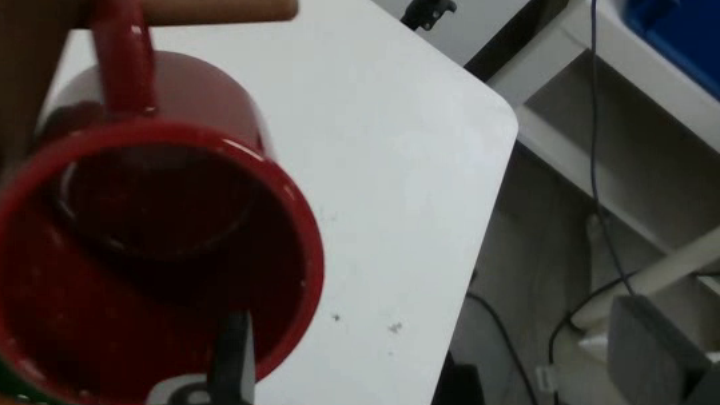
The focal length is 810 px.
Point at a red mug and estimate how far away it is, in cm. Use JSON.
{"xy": [151, 219], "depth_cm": 30.7}
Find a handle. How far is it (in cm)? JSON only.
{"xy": [122, 35], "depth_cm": 21.8}
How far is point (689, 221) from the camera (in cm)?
139.2
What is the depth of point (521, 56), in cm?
118.3
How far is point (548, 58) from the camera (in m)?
1.158
